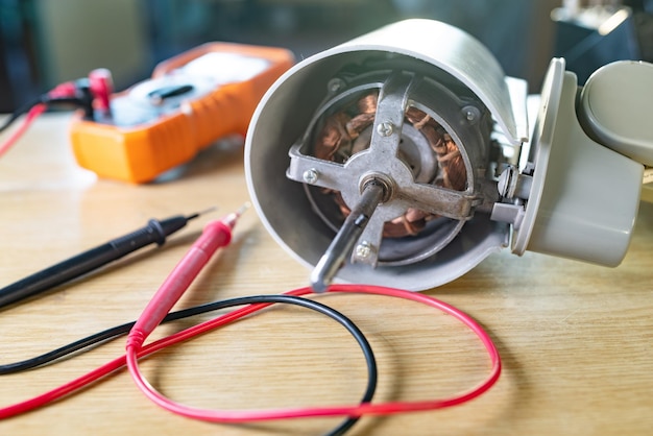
### Would the fan motor housing at (418, 91) make it through a 16 centimetres-wide passage?
Yes.

### Is the metal motor casing at (312, 93) or is the motor shaft the farther one from the camera? Tell me briefly.
That's the metal motor casing.

### Not the length, the width: how wide is the metal motor casing at (312, 93)? Tell me briefly.
11.9 centimetres, roughly.

### Give me the range from the camera to the orange multimeter casing at (176, 110). Tell me briefly.
The camera is 55.4 centimetres from the orange multimeter casing at (176, 110).

### I'm about to grab the motor shaft. How wide is it? Tell me briefly.
Roughly 0.8 centimetres.

### How long is the gray plastic housing at (577, 184)? Tell me briefly.
Roughly 8.4 centimetres at its longest.

